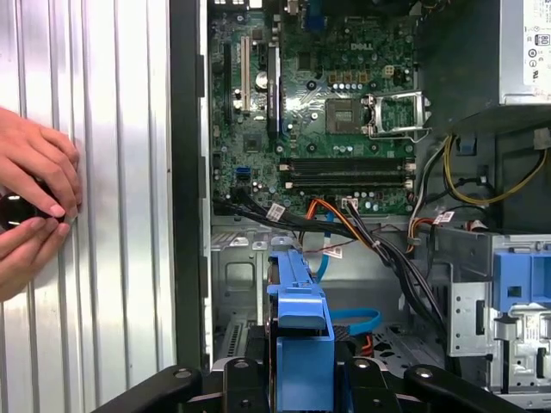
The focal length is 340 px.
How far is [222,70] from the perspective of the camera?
40.1cm

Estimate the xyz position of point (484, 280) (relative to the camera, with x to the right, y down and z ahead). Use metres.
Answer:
(0.174, 0.058, 0.279)

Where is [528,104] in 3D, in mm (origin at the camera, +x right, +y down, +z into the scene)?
(205, -85, 272)

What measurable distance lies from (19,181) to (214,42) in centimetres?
26.6

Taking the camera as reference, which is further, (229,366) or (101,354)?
(101,354)

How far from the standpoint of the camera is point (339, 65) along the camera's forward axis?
406 millimetres

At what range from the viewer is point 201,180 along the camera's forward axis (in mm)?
257

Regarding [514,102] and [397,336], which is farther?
[397,336]

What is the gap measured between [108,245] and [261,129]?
0.24m

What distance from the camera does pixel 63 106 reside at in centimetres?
42.2

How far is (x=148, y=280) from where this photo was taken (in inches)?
16.94

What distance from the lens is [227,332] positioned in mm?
389

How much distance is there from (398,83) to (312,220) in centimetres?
20.3

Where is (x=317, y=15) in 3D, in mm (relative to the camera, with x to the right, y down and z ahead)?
(50, -221, 385)

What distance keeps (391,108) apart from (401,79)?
3.7cm

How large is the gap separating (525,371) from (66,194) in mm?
485

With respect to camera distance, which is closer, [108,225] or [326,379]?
[326,379]

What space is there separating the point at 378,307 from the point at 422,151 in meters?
0.20

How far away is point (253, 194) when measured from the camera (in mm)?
408

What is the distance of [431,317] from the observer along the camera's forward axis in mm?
308

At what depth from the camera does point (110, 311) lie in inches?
16.95

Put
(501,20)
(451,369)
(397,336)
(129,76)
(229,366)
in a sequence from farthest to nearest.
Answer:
(129,76)
(397,336)
(451,369)
(501,20)
(229,366)

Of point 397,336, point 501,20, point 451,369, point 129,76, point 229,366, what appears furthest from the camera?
point 129,76
